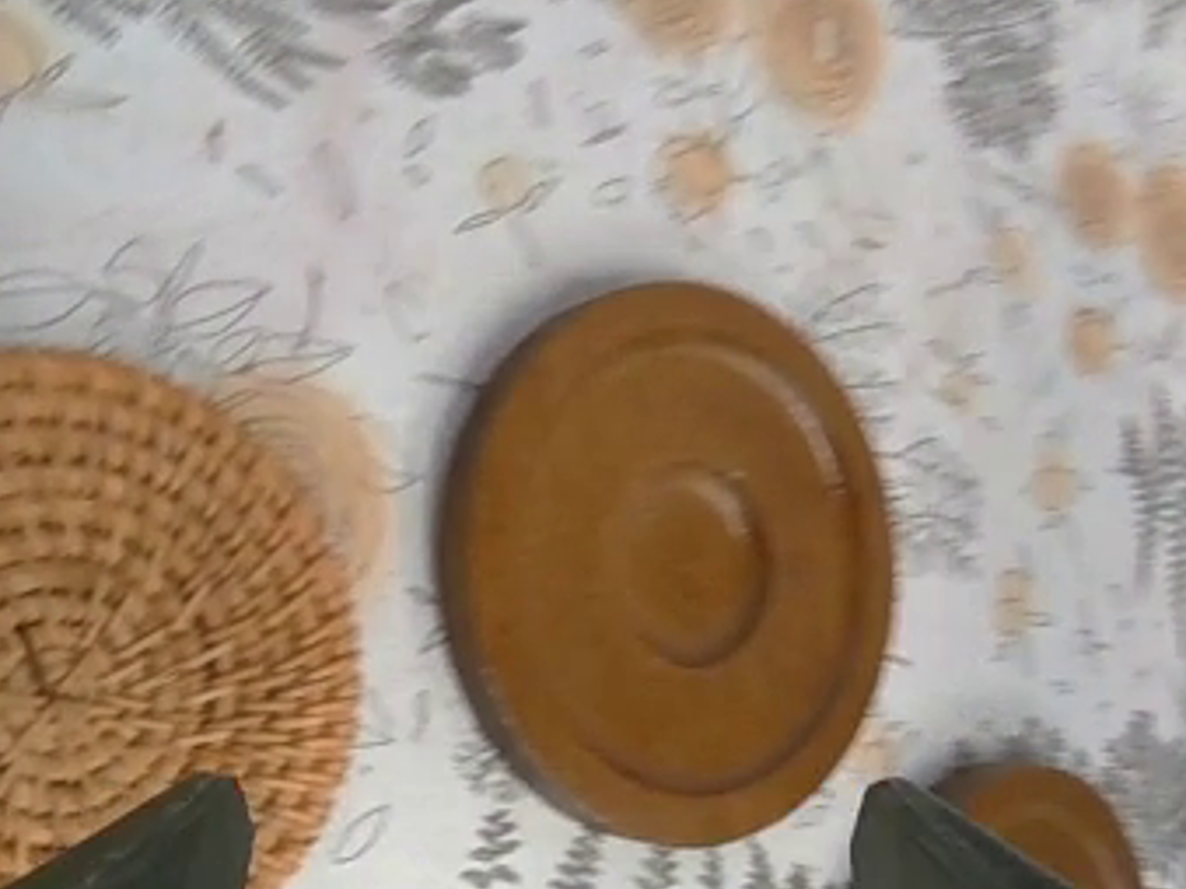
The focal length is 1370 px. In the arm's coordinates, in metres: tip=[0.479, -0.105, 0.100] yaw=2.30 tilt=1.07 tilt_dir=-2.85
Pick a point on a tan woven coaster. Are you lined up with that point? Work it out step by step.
Tan woven coaster: at (15, 593)
Spot straight below the gripper: (223, 767)
Offset right in the picture ≈ -0.034 m
Offset up in the picture ≈ 0.026 m
Picture right, in the arm's axes = (cos(yaw), sin(yaw)) = (cos(2.30), sin(2.30)) = (-0.666, 0.746)
Picture up, in the arm's axes = (-sin(yaw), cos(yaw)) = (-0.746, -0.666)
Move = offset right × picture right + offset up × picture up = -0.034 × (-0.666, 0.746) + 0.026 × (-0.746, -0.666) = (0.003, -0.043) m
Goal = tip + move = (0.479, -0.105) + (0.003, -0.043) = (0.482, -0.148) m
Distance to move = √(0.003² + (-0.043)²) = 0.043 m
Lined up (within 0.02 m)? 0.043 ≥ 0.02, so no
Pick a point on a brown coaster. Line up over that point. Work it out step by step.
Brown coaster: at (666, 586)
Spot straight below the gripper: (223, 767)
Offset right in the picture ≈ 0.085 m
Offset up in the picture ≈ 0.032 m
Picture right, in the arm's axes = (cos(yaw), sin(yaw)) = (cos(2.30), sin(2.30)) = (-0.666, 0.746)
Picture up, in the arm's axes = (-sin(yaw), cos(yaw)) = (-0.746, -0.666)
Move = offset right × picture right + offset up × picture up = 0.085 × (-0.666, 0.746) + 0.032 × (-0.746, -0.666) = (-0.080, 0.042) m
Goal = tip + move = (0.479, -0.105) + (-0.080, 0.042) = (0.399, -0.063) m
Distance to move = √((-0.080)² + 0.042²) = 0.090 m
Lined up already (within 0.02 m)? 0.090 ≥ 0.02, so no
